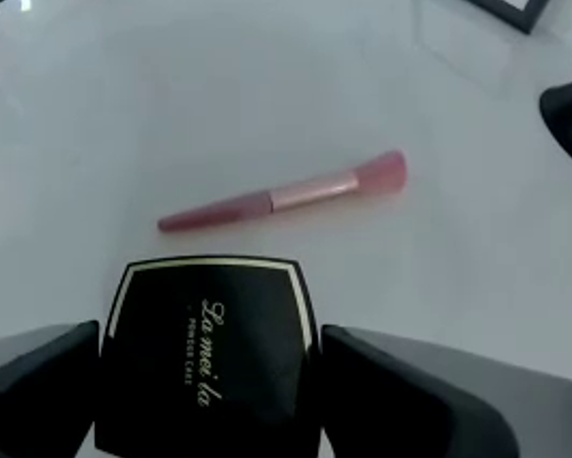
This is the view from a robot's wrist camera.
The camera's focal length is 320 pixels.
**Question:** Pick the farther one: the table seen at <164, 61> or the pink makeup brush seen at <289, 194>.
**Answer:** The table.

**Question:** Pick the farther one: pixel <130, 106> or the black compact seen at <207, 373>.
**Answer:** Pixel <130, 106>.

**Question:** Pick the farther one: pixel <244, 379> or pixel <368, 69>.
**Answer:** Pixel <368, 69>.

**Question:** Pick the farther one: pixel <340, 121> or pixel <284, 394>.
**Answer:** Pixel <340, 121>.

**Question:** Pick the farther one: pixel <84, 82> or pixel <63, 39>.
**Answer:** Pixel <63, 39>.

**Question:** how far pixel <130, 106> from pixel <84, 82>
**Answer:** 2 inches.

